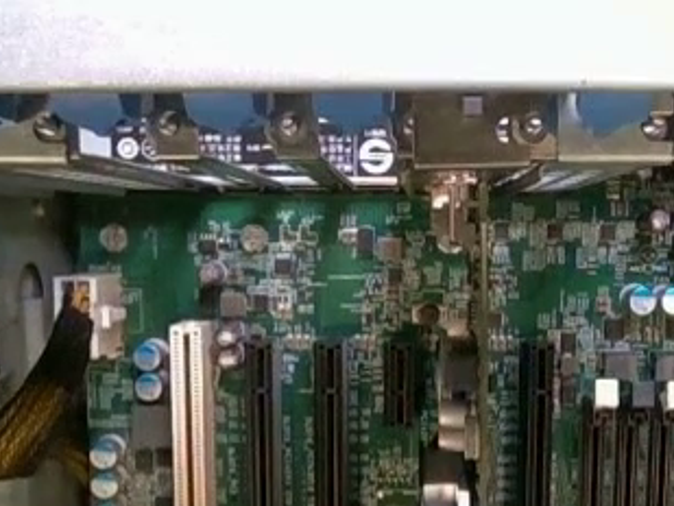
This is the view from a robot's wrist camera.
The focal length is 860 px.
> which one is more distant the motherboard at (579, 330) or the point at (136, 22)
the motherboard at (579, 330)
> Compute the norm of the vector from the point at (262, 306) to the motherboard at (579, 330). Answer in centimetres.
about 9.5 cm
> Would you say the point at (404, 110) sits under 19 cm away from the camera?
yes
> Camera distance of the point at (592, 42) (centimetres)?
about 10.2 cm
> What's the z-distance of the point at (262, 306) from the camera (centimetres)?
about 25.8 cm
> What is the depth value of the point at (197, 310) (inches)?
about 10.2 in
